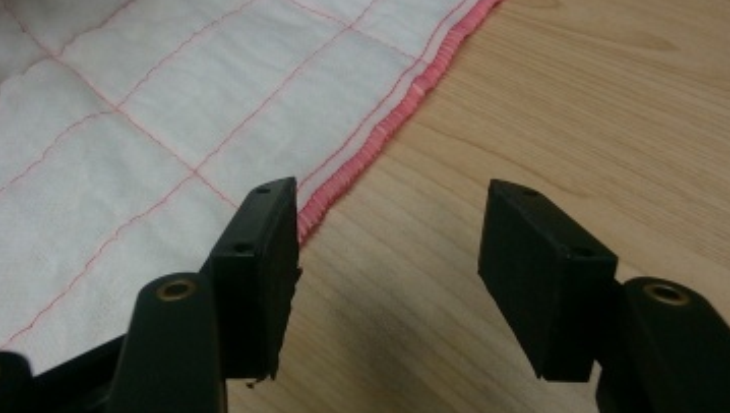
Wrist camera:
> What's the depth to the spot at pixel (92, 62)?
Around 17.6 cm.
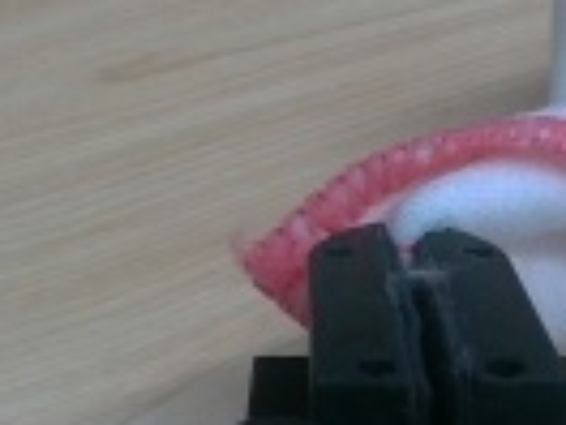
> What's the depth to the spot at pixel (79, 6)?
Around 25.9 cm.
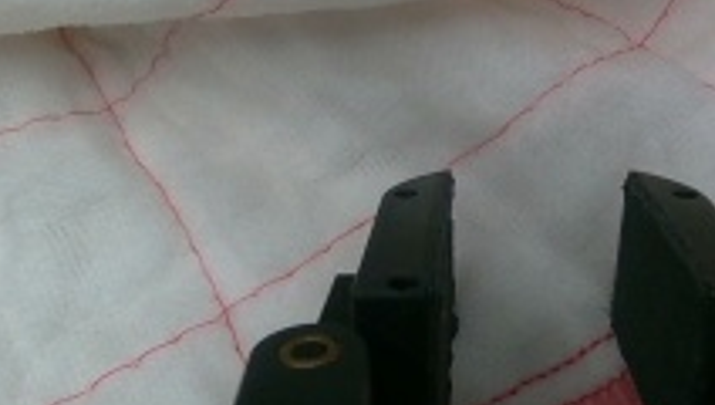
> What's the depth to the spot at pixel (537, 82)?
Around 10.8 cm.
